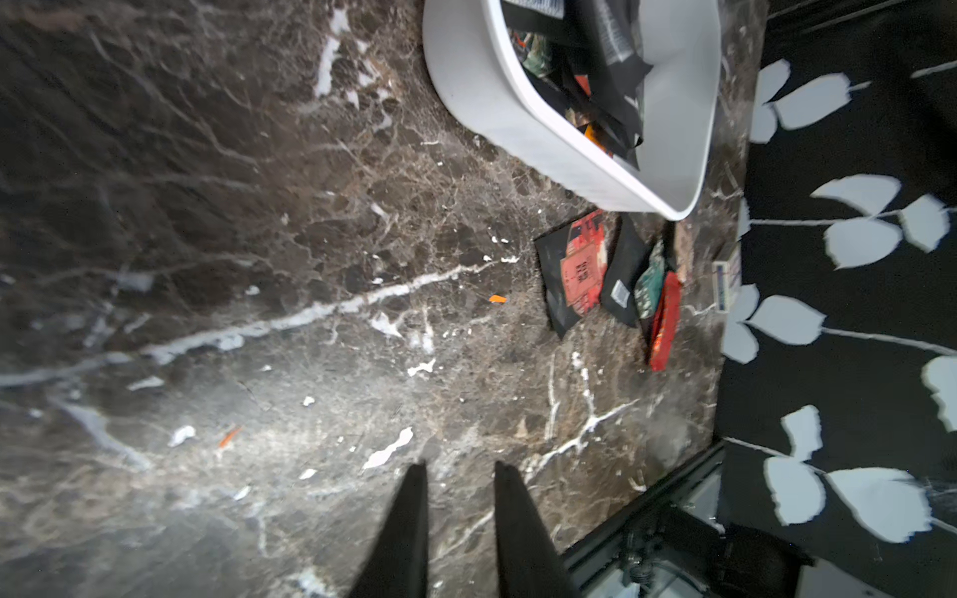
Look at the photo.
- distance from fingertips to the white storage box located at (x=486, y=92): 15 centimetres
